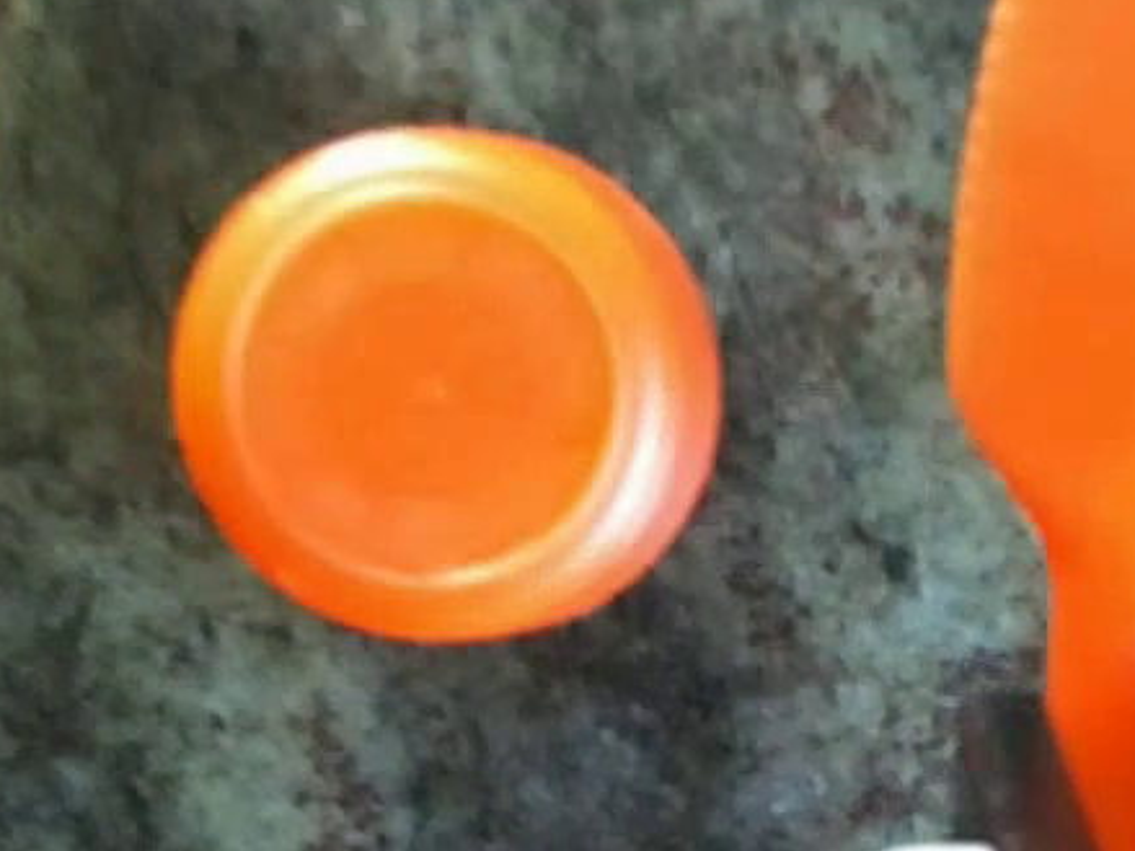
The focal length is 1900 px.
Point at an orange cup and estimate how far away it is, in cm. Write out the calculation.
Location: (420, 381)
Edges: (444, 125), (444, 645)
Apparent size = 645 − 125 = 520 px
Real size ≈ 5.9 cm
Distance from the camera = focal length × real size ÷ apparent size = 1900 × 5.9 ÷ 520 = 21.6 cm
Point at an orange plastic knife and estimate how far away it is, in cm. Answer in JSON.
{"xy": [1100, 190], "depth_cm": 15.4}
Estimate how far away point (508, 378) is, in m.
0.215
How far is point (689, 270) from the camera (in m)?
0.278
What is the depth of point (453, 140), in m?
0.214
